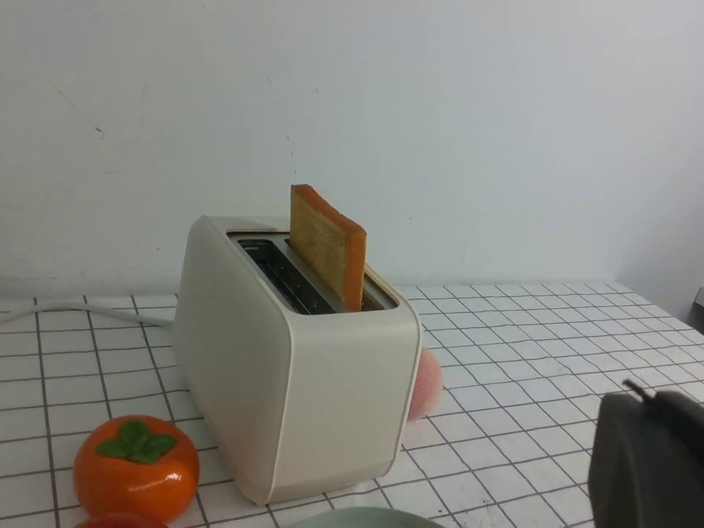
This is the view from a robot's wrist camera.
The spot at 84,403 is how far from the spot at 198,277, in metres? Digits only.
0.144
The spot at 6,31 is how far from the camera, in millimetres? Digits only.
621
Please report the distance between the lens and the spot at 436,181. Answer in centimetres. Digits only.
87.4
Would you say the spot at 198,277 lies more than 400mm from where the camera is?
yes
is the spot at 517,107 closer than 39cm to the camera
no
